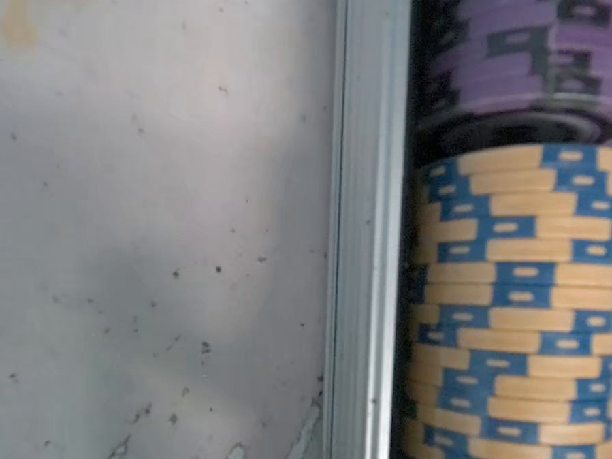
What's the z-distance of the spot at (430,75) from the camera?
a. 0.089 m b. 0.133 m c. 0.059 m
a
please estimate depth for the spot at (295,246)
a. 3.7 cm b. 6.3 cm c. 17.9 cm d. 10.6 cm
d
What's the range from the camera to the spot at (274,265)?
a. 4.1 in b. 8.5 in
a
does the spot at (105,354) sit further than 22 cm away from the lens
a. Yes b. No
b
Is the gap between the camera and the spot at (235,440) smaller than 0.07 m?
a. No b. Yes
a
